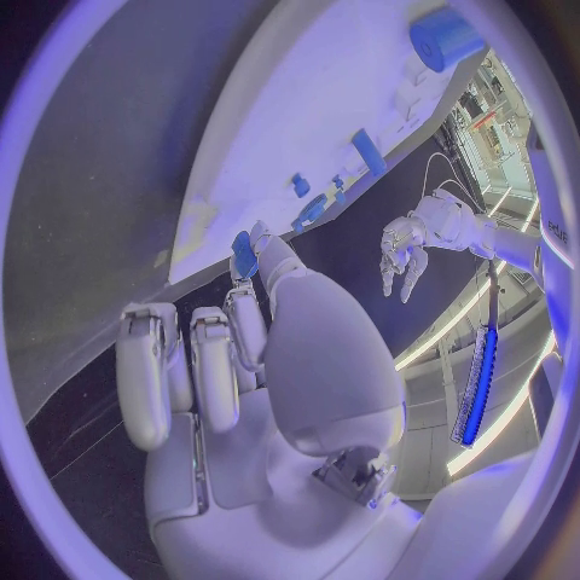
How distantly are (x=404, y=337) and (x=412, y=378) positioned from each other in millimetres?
2127

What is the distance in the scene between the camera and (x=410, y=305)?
1069mm

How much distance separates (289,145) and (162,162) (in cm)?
7.2

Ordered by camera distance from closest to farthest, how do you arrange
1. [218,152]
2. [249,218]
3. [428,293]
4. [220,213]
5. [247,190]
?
[218,152] → [247,190] → [220,213] → [249,218] → [428,293]

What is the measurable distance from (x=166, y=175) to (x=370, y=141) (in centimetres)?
15.7

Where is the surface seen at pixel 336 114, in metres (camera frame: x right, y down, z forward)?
(0.033, -0.090, 0.078)

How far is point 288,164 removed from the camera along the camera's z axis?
0.341ft

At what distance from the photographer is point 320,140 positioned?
0.097m

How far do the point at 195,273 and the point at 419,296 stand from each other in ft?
4.785

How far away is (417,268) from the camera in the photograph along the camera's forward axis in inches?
9.76

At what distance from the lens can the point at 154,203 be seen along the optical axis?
71 millimetres

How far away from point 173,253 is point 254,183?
0.086 meters

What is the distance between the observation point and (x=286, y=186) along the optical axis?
13.3cm

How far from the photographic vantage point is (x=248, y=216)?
16.8 centimetres

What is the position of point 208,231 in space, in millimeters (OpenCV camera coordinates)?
(-69, -42, 134)

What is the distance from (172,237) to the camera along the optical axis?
0.108 metres

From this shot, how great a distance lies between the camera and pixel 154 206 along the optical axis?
7.2 cm

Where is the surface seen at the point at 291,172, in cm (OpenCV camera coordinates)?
(0.6, -7.4, 11.5)

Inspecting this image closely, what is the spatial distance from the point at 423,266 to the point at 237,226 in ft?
1.064

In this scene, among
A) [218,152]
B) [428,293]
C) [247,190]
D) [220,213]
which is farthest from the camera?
[428,293]

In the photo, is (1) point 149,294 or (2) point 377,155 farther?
(1) point 149,294

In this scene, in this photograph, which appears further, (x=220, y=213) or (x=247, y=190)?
(x=220, y=213)
